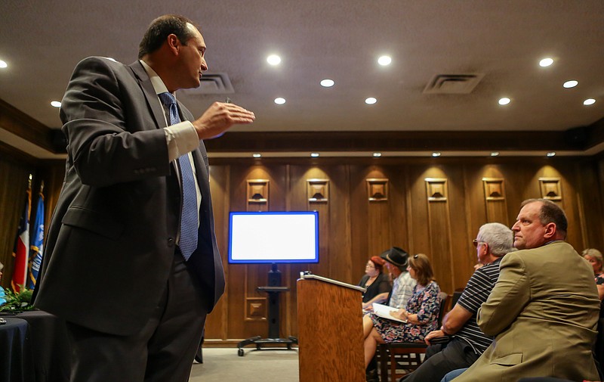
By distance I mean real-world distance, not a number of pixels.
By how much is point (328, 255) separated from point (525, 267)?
5095 mm

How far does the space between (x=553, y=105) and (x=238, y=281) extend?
16.3 feet

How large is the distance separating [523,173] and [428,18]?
4324 mm

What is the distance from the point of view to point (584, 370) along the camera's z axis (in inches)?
60.2

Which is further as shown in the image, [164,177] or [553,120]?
[553,120]

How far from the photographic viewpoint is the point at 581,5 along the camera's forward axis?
3529 mm

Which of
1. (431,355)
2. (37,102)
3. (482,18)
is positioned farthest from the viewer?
(37,102)

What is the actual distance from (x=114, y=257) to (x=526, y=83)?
524 centimetres

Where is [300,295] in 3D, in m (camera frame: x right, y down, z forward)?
(-0.01, 0.75, 3.14)

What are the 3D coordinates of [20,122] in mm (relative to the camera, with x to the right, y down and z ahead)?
(-3673, -895, 5684)

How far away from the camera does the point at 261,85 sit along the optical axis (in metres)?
4.99

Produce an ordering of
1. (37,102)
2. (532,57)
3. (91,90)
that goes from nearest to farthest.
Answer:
1. (91,90)
2. (532,57)
3. (37,102)

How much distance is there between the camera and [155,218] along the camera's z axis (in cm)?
93

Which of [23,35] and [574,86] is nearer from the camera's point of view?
[23,35]

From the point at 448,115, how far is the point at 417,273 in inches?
120

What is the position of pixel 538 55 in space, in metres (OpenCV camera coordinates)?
(2.37, -1.35, 4.36)

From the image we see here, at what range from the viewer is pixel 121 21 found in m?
3.69

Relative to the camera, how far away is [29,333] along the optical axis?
2033mm

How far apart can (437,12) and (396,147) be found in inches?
125

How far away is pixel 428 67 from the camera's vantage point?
15.0 ft

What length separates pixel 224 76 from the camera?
187 inches

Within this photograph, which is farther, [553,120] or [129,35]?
[553,120]

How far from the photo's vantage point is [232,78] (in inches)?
190
